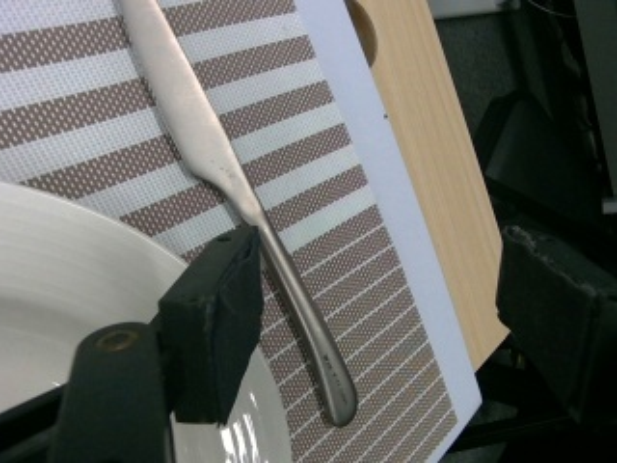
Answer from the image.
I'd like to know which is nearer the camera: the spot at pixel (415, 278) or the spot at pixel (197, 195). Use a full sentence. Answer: Between the spot at pixel (415, 278) and the spot at pixel (197, 195), the one more in the foreground is the spot at pixel (197, 195).
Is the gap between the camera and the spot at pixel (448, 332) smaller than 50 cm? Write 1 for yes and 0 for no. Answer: 1
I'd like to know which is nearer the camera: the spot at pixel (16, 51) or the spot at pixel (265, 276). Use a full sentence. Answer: Looking at the spot at pixel (16, 51) and the spot at pixel (265, 276), what sits nearer the lens is the spot at pixel (16, 51).
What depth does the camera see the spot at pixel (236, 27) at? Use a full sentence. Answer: The spot at pixel (236, 27) has a depth from the camera of 19 cm.
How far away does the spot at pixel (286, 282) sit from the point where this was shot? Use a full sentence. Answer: The photo places the spot at pixel (286, 282) at a depth of 19 cm.
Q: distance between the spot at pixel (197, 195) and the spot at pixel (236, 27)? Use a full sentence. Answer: Taking depth into account, the spot at pixel (197, 195) and the spot at pixel (236, 27) are 8 cm apart.
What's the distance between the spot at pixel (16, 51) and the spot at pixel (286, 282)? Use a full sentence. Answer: Taking depth into account, the spot at pixel (16, 51) and the spot at pixel (286, 282) are 13 cm apart.
